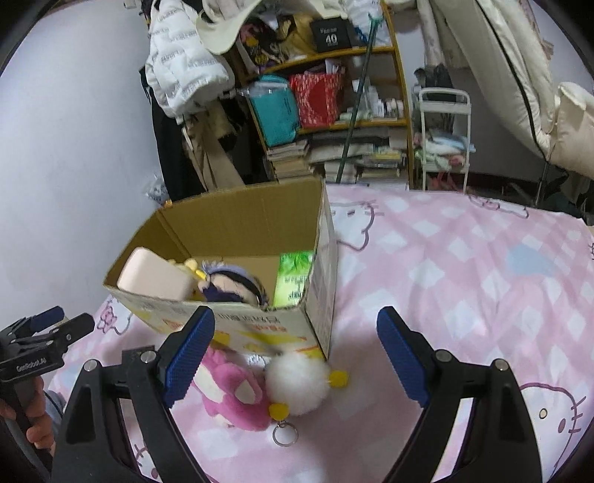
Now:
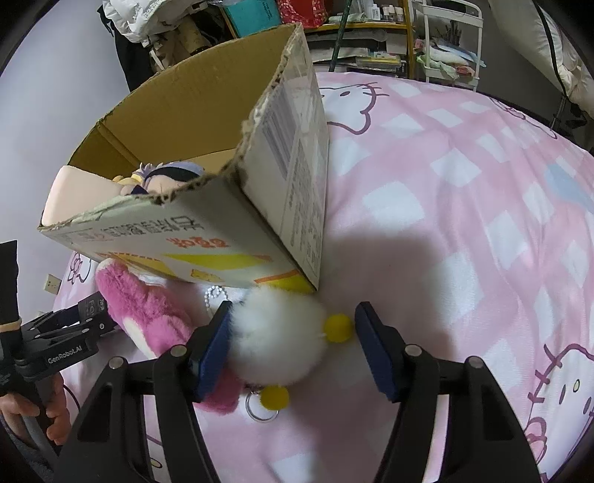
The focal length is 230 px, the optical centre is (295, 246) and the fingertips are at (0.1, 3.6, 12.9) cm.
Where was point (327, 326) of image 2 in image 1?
[331, 376]
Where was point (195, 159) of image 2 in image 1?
[237, 260]
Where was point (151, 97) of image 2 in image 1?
[208, 208]
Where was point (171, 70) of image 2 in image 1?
[228, 193]
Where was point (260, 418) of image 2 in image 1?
[281, 444]
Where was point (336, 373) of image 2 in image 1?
[338, 408]
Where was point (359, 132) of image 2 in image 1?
[360, 249]
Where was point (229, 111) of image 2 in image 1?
[269, 232]
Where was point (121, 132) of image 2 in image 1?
[177, 225]
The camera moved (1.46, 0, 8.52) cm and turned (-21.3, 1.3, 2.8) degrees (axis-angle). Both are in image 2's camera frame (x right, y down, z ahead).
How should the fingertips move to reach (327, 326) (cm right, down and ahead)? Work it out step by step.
In image 1: (331, 376)
Lens distortion: too large to triangulate
Depth by eye ≈ 11.3 cm
Right of the camera ≈ 1.7 cm
Down from the camera ≈ 4.1 cm
Offset = (right, down, depth) - fingertips = (1.7, 4.1, 11.3) - (0.1, 3.6, 12.9) = (1.6, 0.5, -1.6) cm
Between the fingers? yes
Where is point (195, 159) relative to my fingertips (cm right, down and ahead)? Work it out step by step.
In image 1: (237, 260)
Lens distortion: too large to triangulate
Depth by eye ≈ 22.7 cm
Right of the camera ≈ -11.3 cm
Down from the camera ≈ -9.8 cm
Offset = (right, down, depth) - fingertips = (-11.3, -9.8, 22.7) - (0.1, 3.6, 12.9) = (-11.4, -13.4, 9.8) cm
Between the fingers? no
